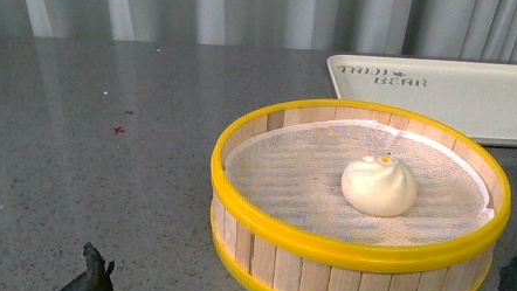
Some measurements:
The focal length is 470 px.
With x growing to the right, is centre_x minus the cream-white bun's x less than zero?
Answer: yes
Of the right or left border of the picture, which does the cream-white bun sit away from?
Answer: left
